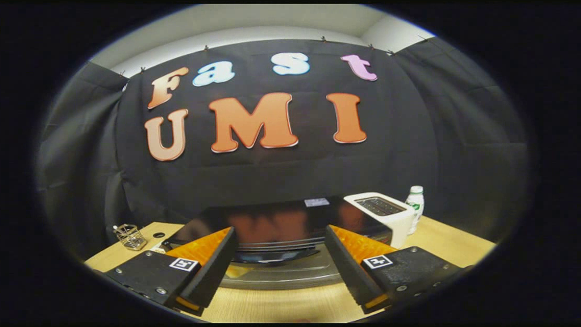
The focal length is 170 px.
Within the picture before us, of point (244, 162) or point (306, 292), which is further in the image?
point (244, 162)

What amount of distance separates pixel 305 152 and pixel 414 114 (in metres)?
0.696

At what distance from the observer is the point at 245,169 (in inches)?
27.29

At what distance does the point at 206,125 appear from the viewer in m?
0.673

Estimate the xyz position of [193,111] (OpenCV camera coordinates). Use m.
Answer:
(-0.443, -0.285, 0.665)

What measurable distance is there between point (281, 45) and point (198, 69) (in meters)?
0.452

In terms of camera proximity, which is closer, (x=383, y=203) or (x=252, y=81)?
(x=383, y=203)

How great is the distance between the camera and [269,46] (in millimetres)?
676

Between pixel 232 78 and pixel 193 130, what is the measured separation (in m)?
0.335

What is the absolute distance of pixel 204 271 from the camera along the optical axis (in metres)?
0.068

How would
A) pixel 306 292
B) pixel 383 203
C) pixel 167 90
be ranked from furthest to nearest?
1. pixel 167 90
2. pixel 383 203
3. pixel 306 292

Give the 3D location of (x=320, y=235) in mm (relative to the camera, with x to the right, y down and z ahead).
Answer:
(44, 117, 218)

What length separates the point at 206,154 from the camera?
67.8 centimetres

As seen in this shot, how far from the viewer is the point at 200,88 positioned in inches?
26.05

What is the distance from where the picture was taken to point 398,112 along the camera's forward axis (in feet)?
2.369

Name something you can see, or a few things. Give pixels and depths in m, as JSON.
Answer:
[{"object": "toaster oven", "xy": [276, 229], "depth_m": 0.256}]

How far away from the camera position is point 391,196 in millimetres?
736

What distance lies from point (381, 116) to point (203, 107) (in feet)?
2.760
